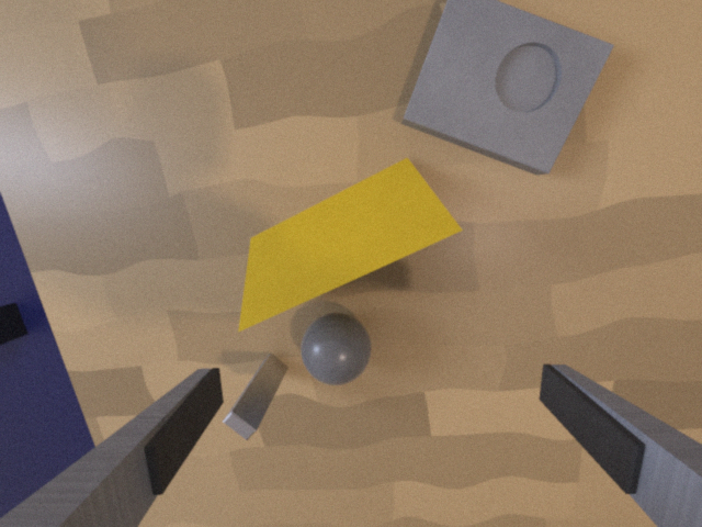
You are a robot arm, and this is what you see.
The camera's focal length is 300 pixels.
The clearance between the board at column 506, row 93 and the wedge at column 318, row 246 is 0.016 meters.
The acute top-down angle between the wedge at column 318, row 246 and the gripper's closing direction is 25°.
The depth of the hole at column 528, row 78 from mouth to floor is 0.004 meters.
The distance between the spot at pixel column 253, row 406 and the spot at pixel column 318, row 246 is 0.096 meters.
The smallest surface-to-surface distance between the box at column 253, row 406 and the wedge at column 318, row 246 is 0.047 meters.
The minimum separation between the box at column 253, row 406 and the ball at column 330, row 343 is 0.025 meters.
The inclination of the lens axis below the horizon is 76°.
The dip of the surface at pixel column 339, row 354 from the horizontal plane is 23°.
